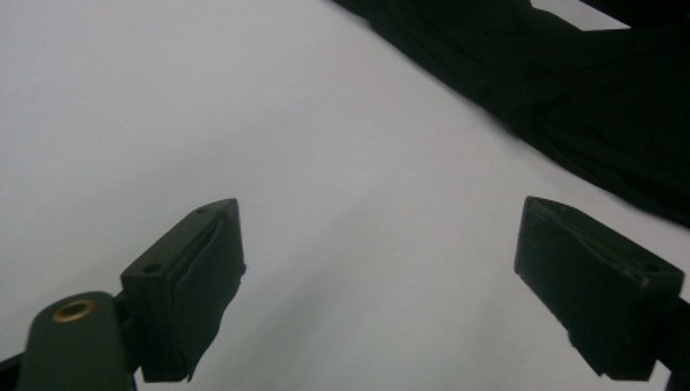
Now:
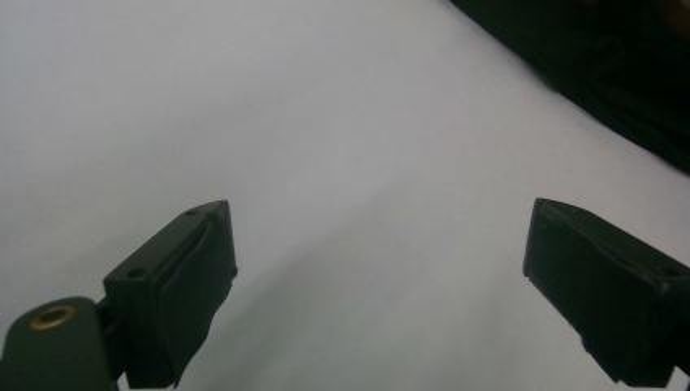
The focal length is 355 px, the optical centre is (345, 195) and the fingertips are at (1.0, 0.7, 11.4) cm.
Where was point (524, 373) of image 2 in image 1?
out of view
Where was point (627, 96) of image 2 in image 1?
[583, 139]
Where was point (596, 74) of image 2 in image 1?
[551, 122]
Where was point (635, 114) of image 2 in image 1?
[591, 157]
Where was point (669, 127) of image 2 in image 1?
[624, 168]
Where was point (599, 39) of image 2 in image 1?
[551, 91]
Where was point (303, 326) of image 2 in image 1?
out of view
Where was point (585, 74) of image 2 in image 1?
[543, 119]
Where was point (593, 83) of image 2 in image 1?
[551, 128]
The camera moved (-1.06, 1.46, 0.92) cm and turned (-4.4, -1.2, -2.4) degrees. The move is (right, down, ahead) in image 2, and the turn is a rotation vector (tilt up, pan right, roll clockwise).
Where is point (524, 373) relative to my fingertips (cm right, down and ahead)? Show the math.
In image 1: out of view, so can't triangulate
Depth ≈ 13.6 cm
Right of the camera ≈ 7.0 cm
Down from the camera ≈ 6.9 cm
From the fingertips = (right, down, depth) - fingertips = (7.0, 6.9, 13.6) - (1.0, 0.7, 11.4) = (6.0, 6.2, 2.2) cm
If I closed now, would that point be between the fingertips? no
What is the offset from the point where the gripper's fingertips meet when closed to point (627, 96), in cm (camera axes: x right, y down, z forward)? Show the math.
In image 1: (583, 139)
Lens distortion: small
Without the rotation = (583, 139) rotated by (4.4, 1.2, 2.4) degrees = (600, 120)
Shift in x = 600 - 627 = -27 px
Pixels from centre = 600 - 345 = 255 px
Depth = (focal length × move right - pixels from centre × move ahead) / shift = (355 × (-1.06) - 255 × 0.92) / (-27) = (-376.3 - 234.6) / (-27) = -610.9 / (-27) = 22.6 cm
Right of the camera ≈ 18.2 cm
Down from the camera ≈ -6.4 cm
From the fingertips = (right, down, depth) - fingertips = (18.2, -6.4, 22.6) - (1.0, 0.7, 11.4) = (17.2, -7.1, 11.2) cm
If I closed now, would that point be between the fingertips? no
